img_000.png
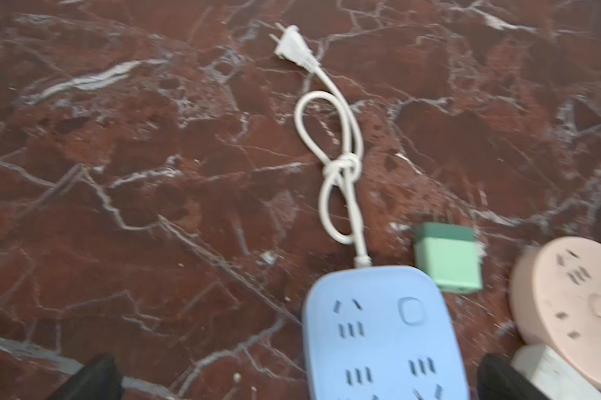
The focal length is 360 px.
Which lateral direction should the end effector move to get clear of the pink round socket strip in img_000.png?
Left
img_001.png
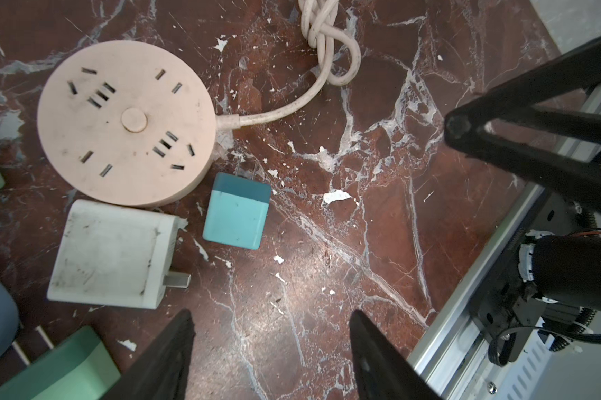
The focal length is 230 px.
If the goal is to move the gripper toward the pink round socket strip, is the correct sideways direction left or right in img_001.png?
Left
